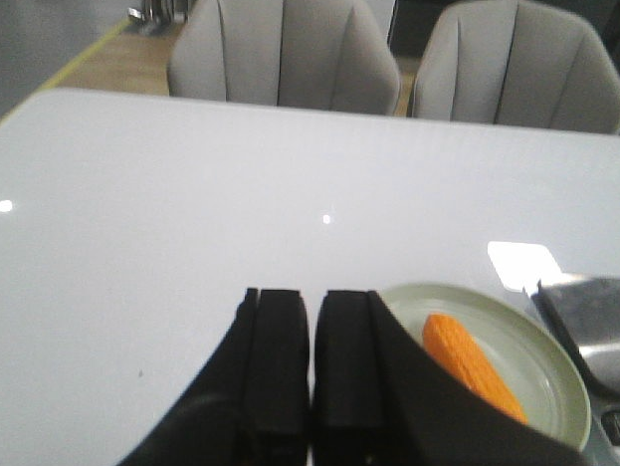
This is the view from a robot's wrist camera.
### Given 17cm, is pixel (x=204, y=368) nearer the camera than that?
yep

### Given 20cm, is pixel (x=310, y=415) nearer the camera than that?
yep

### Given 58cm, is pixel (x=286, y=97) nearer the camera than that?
nope

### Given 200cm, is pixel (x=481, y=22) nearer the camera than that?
yep

